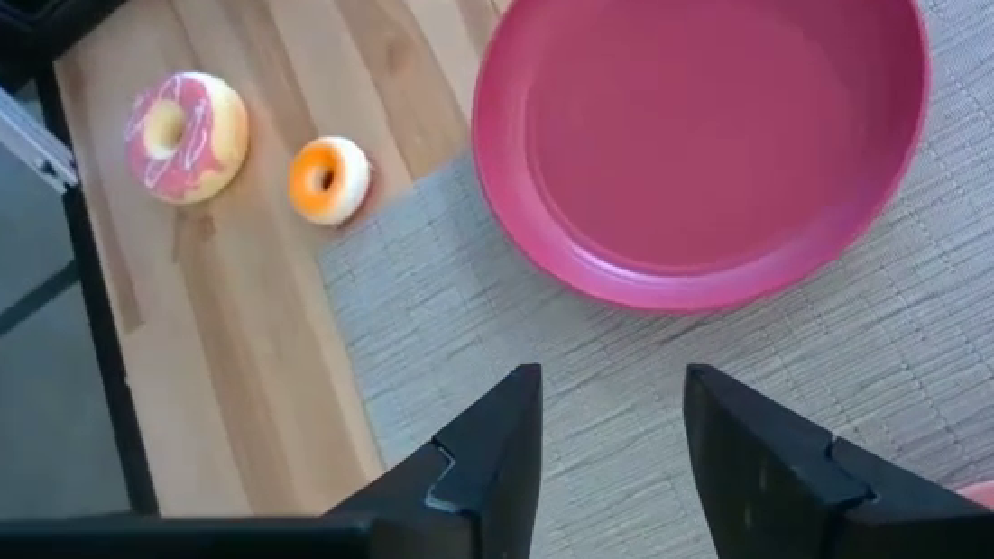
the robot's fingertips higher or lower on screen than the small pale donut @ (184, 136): lower
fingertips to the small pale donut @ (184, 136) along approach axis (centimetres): 26.5
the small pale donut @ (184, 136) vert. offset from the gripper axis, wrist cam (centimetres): up 2.5
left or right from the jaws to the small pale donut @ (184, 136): left
